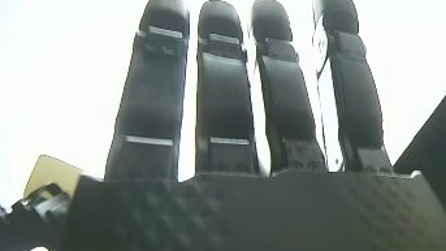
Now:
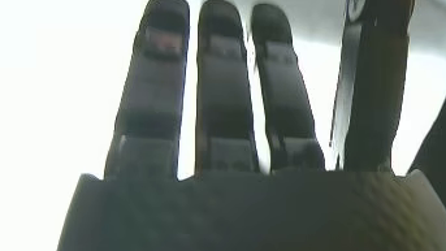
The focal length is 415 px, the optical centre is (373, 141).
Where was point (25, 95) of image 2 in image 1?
out of view
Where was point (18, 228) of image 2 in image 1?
out of view
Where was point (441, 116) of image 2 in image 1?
out of view
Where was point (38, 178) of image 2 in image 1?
out of view
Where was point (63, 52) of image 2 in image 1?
out of view
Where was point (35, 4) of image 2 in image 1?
out of view
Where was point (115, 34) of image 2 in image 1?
out of view
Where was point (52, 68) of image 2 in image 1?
out of view
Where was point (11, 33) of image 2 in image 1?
out of view
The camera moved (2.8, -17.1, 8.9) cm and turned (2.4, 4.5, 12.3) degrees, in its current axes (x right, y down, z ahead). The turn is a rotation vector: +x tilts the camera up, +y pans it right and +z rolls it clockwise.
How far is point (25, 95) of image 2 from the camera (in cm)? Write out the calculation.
Same point in image 1: out of view, so can't triangulate
Depth by eye ≈ 28.2 cm
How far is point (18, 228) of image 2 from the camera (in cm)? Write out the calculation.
Same point in image 1: out of view, so can't triangulate
Depth by eye ≈ 30.7 cm
